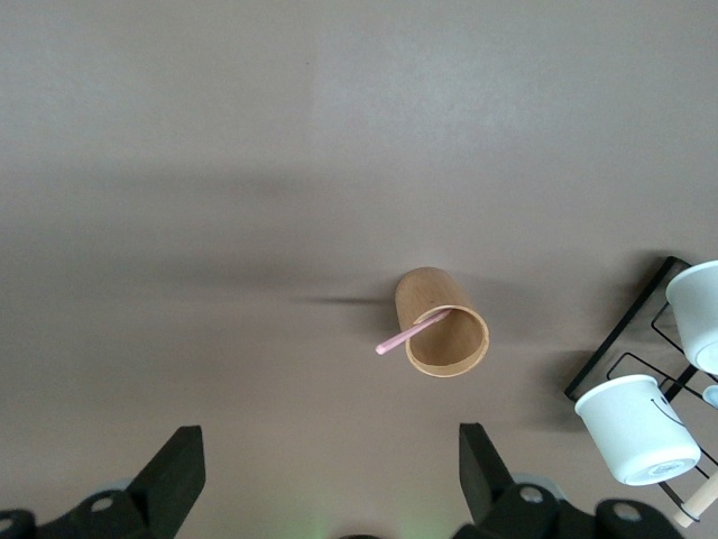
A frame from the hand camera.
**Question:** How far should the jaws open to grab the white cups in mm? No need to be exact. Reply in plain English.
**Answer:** Close to 85 millimeters.

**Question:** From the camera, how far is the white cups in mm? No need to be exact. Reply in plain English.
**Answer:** Maybe 442 millimeters.

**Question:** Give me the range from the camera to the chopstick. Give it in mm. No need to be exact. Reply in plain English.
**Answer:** Its depth is about 411 millimeters.

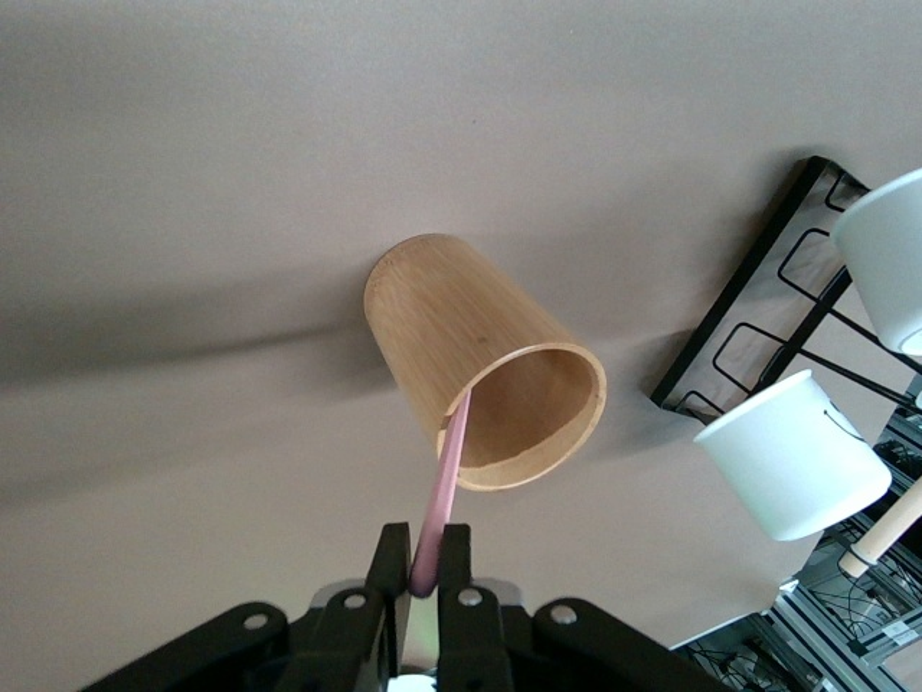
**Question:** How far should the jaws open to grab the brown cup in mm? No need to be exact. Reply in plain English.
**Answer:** Close to 73 millimeters.

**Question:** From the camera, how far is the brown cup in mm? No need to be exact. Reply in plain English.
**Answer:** Maybe 226 millimeters.

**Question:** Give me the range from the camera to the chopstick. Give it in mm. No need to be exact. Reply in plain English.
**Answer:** Its depth is about 173 millimeters.

